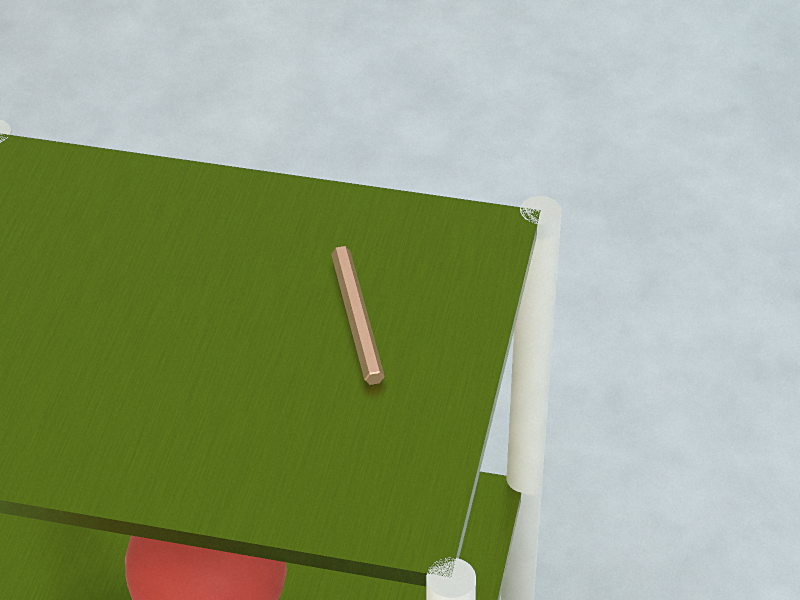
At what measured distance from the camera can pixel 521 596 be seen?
46.27 inches

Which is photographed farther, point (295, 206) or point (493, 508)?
point (493, 508)

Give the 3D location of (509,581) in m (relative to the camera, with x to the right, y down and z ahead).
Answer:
(0.065, 0.167, 1.168)

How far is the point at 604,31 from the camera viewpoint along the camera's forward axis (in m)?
1.744

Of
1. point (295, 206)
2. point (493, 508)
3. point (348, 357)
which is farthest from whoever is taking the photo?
point (493, 508)

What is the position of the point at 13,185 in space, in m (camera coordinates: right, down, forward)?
(-0.192, -0.057, 0.978)

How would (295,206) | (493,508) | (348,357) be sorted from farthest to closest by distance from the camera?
(493,508) > (295,206) > (348,357)

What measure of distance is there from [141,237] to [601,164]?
2.409 feet

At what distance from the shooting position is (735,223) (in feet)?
5.152

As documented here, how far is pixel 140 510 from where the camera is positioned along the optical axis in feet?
2.738

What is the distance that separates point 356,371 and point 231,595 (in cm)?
16.5

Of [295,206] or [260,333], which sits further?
[295,206]

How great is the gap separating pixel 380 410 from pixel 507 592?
0.337m

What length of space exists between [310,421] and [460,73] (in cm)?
87.7

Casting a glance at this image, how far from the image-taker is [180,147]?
1639 mm

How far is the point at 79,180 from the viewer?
98.0cm

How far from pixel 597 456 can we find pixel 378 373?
1.809ft

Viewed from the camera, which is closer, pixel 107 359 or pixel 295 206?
pixel 107 359

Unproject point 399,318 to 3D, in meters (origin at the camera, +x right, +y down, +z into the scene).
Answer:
(0.000, 0.009, 0.912)

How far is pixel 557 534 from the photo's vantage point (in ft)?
4.445

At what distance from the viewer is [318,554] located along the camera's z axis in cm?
81.8

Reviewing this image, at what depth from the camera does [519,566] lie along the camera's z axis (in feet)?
3.785

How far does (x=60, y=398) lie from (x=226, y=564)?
152 millimetres
